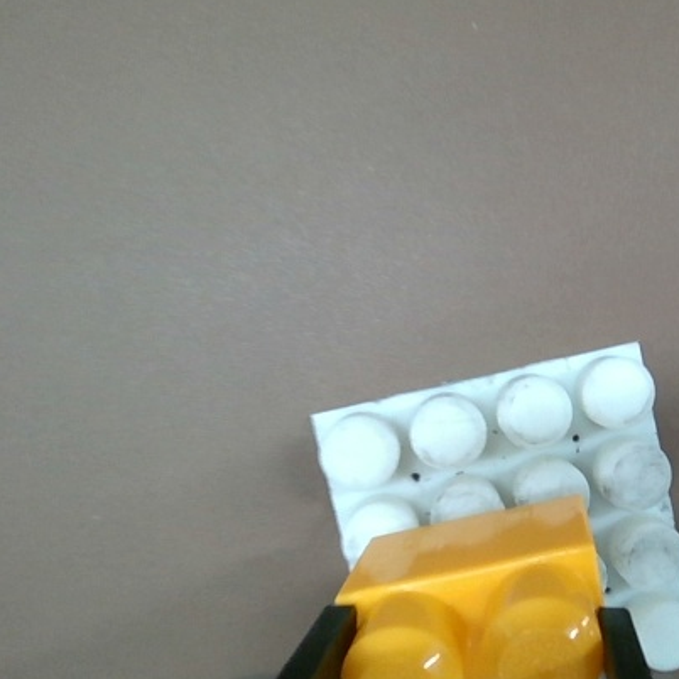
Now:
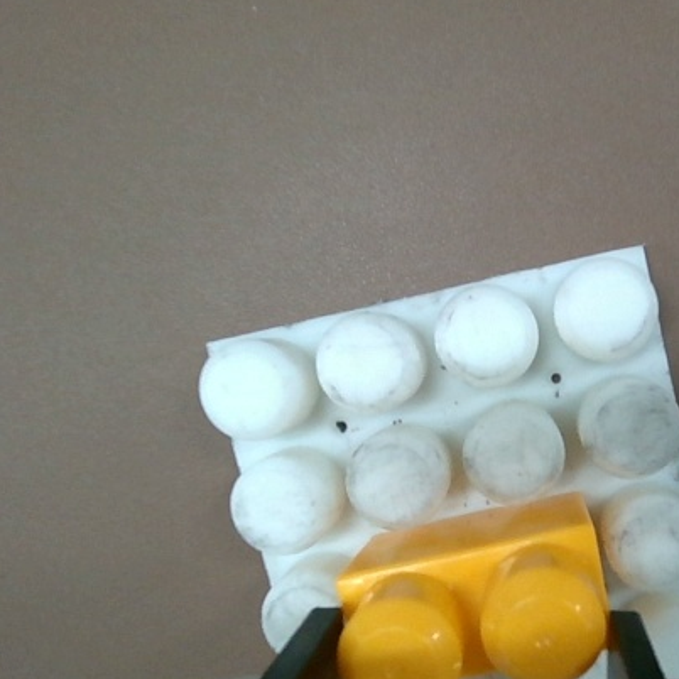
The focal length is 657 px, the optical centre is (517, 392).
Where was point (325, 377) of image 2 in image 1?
[418, 444]
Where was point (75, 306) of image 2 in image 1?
[204, 384]
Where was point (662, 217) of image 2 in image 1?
[654, 322]
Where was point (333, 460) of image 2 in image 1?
[412, 504]
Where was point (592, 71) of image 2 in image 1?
[605, 218]
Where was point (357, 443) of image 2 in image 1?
[433, 490]
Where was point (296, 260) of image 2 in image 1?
[384, 351]
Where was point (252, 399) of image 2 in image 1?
[364, 460]
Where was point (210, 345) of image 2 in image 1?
[314, 415]
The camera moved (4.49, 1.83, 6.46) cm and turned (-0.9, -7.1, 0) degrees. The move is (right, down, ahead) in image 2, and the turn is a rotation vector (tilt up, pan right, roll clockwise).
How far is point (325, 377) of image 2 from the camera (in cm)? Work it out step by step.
In image 1: (418, 444)
Lens distortion: small
With the camera's turn undone = (418, 444) rotated by (0.9, 7.1, 0) degrees = (500, 433)
Disparity in x = 500 - 325 = 175 px
Pixels from centre = 500 - 517 = -17 px
Depth = (focal length * move right - pixels from centre * move ahead) / disparity = (657 * 4.49 - (-17) * 6.46) / 175 = (2949.93 - (-109.82)) / 175 = 3059.75 / 175 = 17.5 cm
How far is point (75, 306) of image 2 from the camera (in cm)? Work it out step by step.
In image 1: (204, 384)
Lens distortion: small
With the camera's turn undone = (204, 384) rotated by (0.9, 7.1, 0) degrees = (299, 374)
Disparity in x = 299 - 75 = 224 px
Pixels from centre = 299 - 517 = -218 px
Depth = (focal length * move right - pixels from centre * move ahead) / disparity = (657 * 4.49 - (-218) * 6.46) / 224 = (2949.93 - (-1408.28)) / 224 = 4358.21 / 224 = 19.5 cm
